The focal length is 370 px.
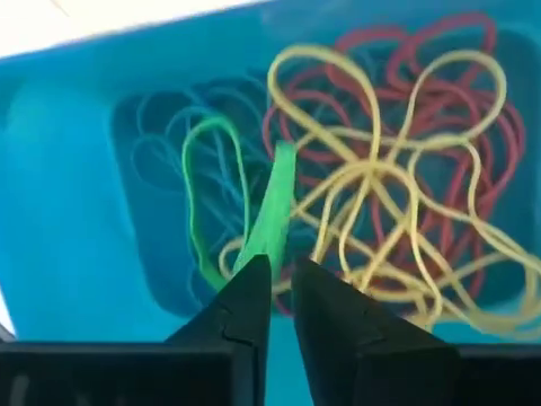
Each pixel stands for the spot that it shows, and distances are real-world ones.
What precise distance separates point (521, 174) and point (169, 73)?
13.4cm

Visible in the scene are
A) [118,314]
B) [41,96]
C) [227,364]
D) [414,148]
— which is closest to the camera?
[227,364]

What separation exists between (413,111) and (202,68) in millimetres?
77

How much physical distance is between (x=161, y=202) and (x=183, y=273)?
0.115 feet

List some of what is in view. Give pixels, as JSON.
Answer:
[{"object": "green band", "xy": [272, 209]}]

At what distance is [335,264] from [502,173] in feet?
0.227

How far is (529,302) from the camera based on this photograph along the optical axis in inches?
5.92

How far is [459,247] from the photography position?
0.486 feet

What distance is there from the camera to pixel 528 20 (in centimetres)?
12.4

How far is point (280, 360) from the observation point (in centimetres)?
16.9

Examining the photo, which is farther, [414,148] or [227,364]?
[414,148]

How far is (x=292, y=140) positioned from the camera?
0.459ft

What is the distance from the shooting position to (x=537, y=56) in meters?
0.127

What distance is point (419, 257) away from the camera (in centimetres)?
14.6

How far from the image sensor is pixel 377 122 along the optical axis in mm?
133

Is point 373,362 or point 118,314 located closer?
point 373,362

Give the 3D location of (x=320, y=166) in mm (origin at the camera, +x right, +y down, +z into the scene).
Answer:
(19, -14, 142)

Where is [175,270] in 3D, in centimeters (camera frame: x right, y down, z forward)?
(-4.5, 3.1, 16.9)
